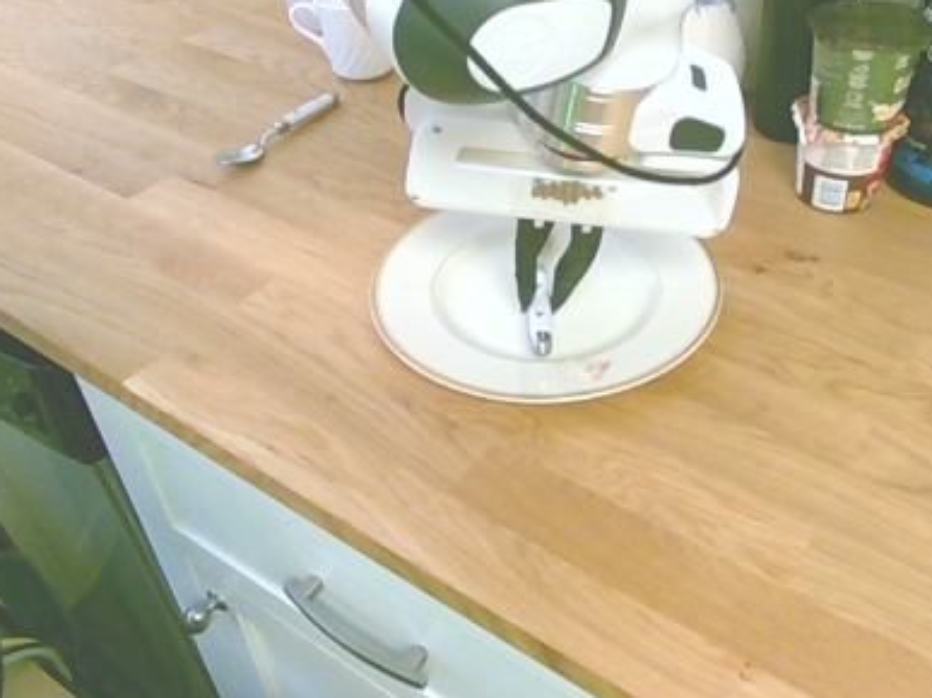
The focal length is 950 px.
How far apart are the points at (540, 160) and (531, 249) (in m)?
0.078
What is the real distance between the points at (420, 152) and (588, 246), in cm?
12.7
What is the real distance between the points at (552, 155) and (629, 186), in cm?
5.5
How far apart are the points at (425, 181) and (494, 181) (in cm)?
4.1
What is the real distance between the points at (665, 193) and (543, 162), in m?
0.075
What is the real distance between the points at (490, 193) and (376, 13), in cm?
18.0
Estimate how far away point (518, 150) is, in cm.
54.1
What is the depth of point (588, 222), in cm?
58.0
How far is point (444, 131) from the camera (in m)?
0.528
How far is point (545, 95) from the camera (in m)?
0.489
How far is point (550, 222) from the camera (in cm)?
59.0
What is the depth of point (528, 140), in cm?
53.3
